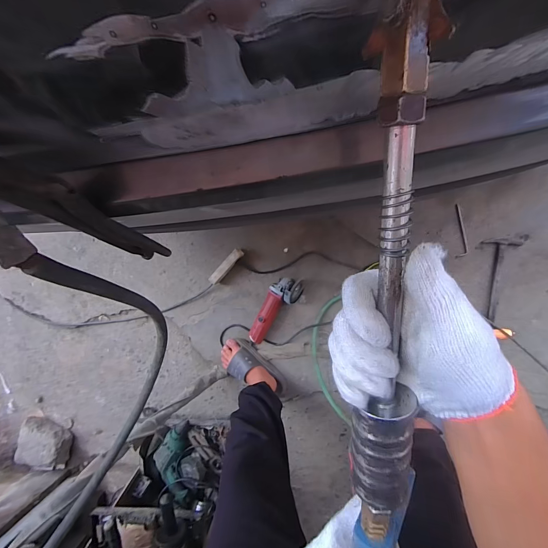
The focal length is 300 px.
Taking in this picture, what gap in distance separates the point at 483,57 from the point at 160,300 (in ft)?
3.785

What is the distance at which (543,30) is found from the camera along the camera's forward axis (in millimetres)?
167

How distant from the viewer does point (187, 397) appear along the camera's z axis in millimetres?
1011

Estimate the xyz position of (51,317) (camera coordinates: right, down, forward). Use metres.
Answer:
(-0.897, 0.179, 1.239)

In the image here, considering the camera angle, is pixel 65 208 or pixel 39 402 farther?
pixel 39 402

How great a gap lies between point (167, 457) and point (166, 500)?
0.943 ft

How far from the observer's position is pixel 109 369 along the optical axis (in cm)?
122.7

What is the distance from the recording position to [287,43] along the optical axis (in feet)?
0.535

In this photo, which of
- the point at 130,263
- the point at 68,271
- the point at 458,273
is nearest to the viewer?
the point at 68,271

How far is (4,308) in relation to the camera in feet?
4.144

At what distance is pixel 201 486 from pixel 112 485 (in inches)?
20.30

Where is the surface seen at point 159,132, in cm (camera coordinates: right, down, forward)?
(-8.4, -10.5, 22.7)

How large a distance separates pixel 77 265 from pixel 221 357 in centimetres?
66.1

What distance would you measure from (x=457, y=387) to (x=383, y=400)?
59 mm

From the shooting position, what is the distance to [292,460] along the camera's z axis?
110.4cm

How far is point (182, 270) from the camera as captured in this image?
46.06 inches

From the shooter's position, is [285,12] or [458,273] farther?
[458,273]

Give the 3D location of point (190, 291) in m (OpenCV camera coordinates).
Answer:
(-0.315, 0.068, 1.142)

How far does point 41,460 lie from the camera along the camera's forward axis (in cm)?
120.9

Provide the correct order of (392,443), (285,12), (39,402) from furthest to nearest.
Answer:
(39,402)
(392,443)
(285,12)

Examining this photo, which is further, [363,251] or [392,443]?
[363,251]

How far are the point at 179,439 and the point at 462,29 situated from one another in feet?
4.001

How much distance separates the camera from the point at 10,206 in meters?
0.255
